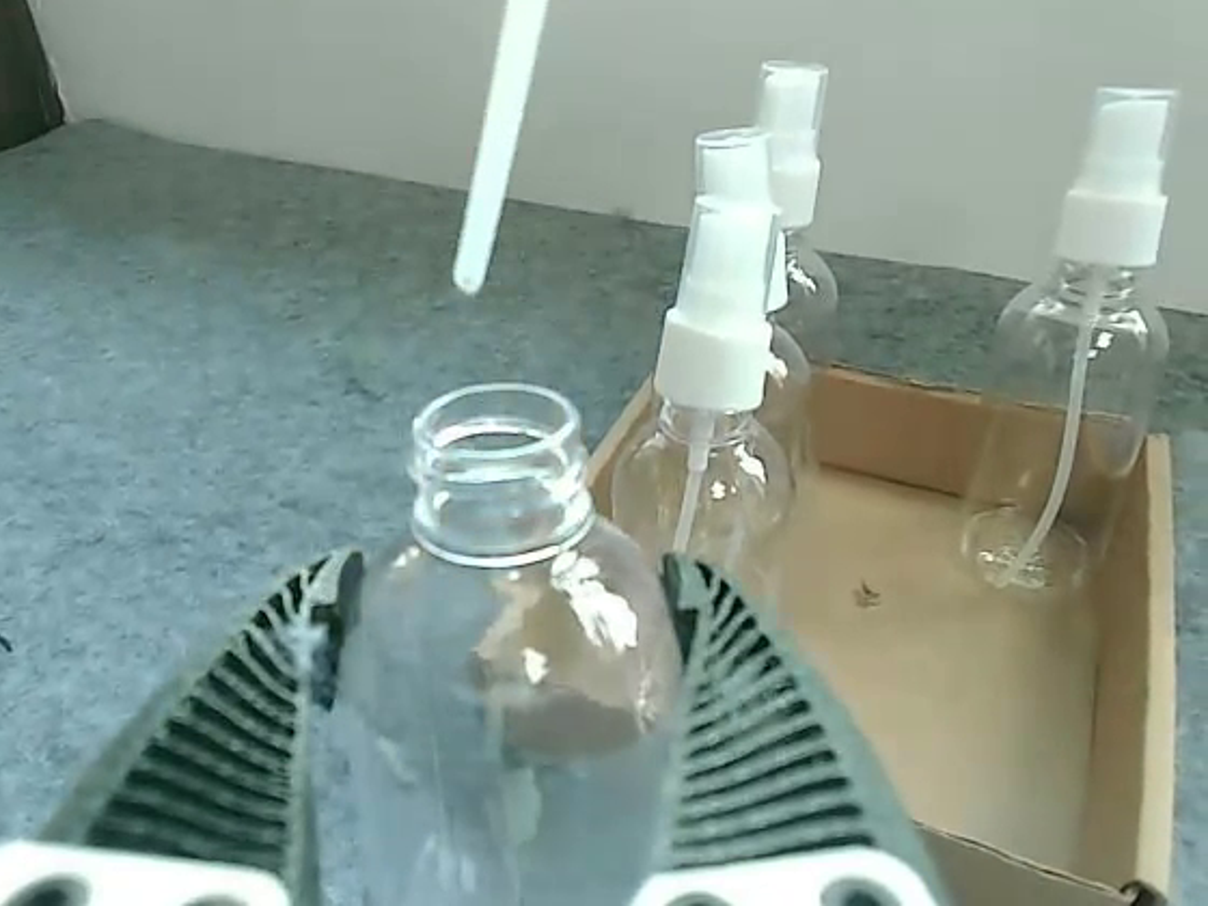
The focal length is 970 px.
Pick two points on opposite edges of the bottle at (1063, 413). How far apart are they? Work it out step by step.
True size ~ 14.8 cm
Edges: (1020, 589), (1144, 90)
Size in pixels = sqrt((1144 - 1020)**2 + (589 - 90)**2) = 514 px
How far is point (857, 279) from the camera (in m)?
0.456
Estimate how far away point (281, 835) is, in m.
0.085
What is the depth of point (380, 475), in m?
0.364
